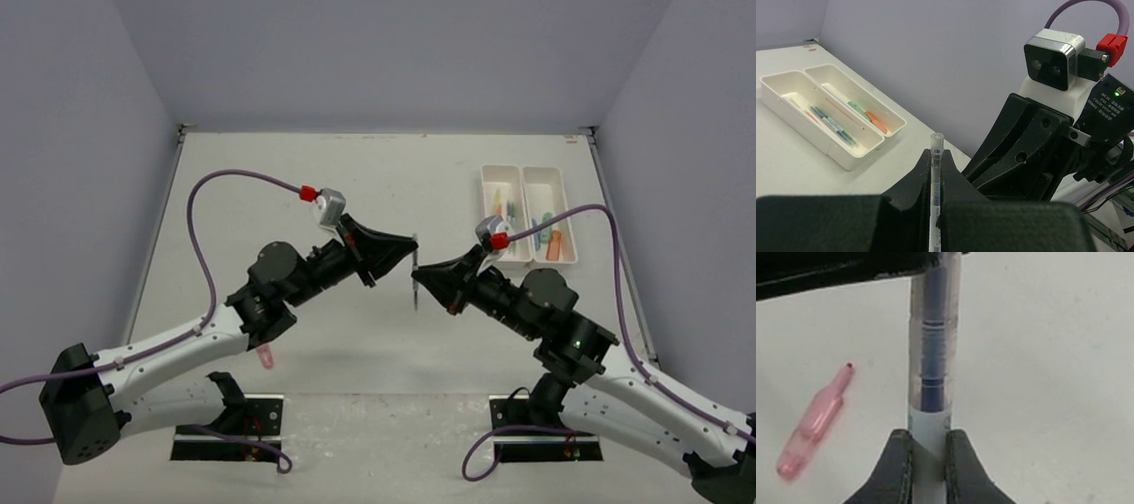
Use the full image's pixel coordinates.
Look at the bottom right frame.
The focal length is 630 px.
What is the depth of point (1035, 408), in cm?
48.1
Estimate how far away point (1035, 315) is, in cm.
53.9
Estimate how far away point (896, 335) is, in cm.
58.2
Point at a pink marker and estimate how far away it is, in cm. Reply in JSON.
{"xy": [814, 421], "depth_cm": 54.2}
